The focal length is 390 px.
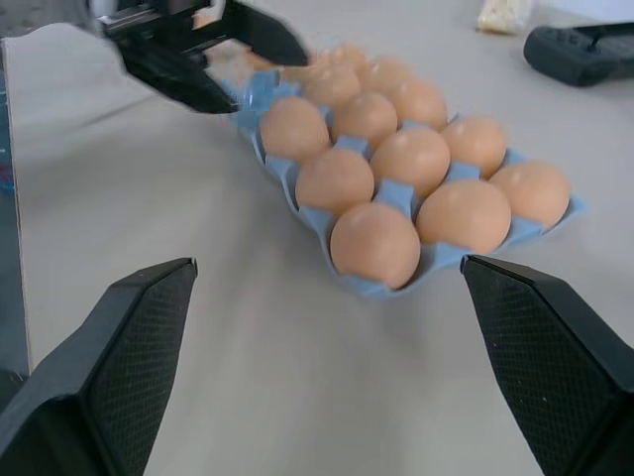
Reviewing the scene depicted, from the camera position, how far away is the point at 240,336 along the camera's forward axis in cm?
17.7

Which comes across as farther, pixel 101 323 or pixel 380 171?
pixel 380 171

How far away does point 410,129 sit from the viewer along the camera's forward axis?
0.738 feet

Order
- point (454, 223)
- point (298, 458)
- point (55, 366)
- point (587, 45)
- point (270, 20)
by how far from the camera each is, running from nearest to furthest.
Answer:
point (55, 366), point (298, 458), point (454, 223), point (270, 20), point (587, 45)

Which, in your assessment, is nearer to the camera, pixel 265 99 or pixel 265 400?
pixel 265 400

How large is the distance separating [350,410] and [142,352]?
0.349 feet

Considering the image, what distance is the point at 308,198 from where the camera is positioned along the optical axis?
20.0 cm

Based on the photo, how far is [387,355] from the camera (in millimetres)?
172

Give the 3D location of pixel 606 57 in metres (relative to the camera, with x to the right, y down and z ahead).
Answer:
(0.285, -0.173, 0.373)

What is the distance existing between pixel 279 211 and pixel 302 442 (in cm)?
13.8

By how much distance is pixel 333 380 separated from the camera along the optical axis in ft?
0.533

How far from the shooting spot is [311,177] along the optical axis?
20.3 centimetres

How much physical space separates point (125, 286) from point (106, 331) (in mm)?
13

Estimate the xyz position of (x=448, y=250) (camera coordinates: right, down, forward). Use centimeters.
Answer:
(6.1, 0.6, 17.5)

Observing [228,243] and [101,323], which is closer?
[101,323]

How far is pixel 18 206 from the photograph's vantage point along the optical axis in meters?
0.244

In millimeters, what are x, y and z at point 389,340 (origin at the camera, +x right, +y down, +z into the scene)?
(36, 47, 177)

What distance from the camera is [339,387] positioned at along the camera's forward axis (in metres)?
0.160

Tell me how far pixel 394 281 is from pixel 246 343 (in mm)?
71

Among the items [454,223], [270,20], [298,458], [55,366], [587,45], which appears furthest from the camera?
[587,45]

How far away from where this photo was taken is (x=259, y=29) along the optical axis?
0.247 m

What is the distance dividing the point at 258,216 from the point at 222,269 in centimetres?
4.7

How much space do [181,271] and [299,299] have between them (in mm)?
109
